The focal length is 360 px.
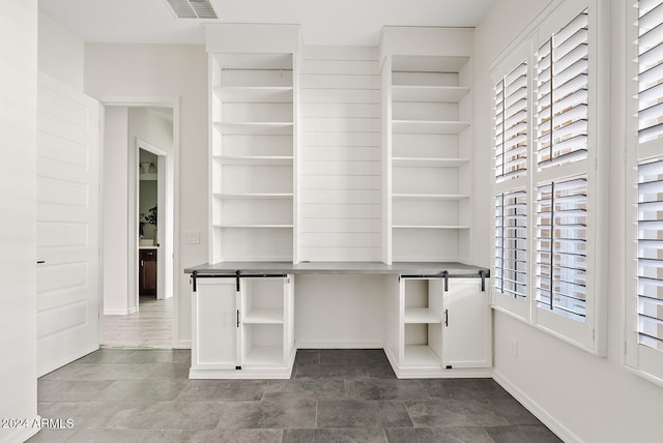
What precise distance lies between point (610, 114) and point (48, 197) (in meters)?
3.78

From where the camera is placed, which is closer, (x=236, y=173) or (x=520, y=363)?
(x=520, y=363)

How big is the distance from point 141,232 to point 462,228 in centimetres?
560

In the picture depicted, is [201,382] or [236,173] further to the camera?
[236,173]

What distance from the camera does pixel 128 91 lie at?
3.50m

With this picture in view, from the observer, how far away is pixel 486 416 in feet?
7.36

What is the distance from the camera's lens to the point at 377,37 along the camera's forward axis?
3.29 metres

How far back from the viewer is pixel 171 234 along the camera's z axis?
6.02 meters

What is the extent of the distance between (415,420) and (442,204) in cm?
194

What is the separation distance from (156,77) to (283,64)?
1261 millimetres

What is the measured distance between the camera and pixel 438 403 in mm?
2420

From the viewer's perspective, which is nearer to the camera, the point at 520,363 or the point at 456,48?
the point at 520,363

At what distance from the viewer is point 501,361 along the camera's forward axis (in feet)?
8.86

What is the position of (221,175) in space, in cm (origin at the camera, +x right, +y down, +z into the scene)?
(-102, -43, 336)

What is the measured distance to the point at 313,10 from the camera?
289cm

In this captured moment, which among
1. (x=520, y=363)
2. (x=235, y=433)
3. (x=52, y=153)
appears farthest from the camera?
(x=52, y=153)

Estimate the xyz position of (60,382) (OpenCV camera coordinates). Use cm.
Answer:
(-205, 122, 273)

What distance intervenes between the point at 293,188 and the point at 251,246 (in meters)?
0.75

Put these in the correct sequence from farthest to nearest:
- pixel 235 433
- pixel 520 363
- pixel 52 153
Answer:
pixel 52 153 > pixel 520 363 > pixel 235 433

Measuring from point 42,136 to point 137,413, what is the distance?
88.1 inches

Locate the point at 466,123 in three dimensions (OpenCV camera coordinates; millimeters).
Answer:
(1165, -844, 3119)

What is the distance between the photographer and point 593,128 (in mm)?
1695

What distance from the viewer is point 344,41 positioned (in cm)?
336
